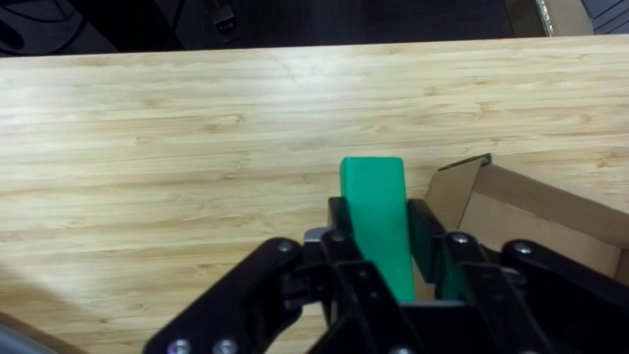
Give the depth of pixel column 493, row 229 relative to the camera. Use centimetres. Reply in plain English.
From where the picture was taken, pixel column 493, row 229 is about 25.7 centimetres away.
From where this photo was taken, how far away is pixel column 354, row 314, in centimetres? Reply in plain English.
Pixel column 354, row 314 is at a depth of 8.5 centimetres.
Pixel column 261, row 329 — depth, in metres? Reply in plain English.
Pixel column 261, row 329 lies at roughly 0.101 metres from the camera.
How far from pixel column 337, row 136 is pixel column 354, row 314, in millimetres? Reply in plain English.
Measured in 3D, the distance from pixel column 354, row 314 to pixel column 337, row 136 is 186 millimetres.
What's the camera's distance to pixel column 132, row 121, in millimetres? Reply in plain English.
The distance between the lens and pixel column 132, row 121 is 253 millimetres.
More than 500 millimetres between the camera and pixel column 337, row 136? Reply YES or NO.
NO
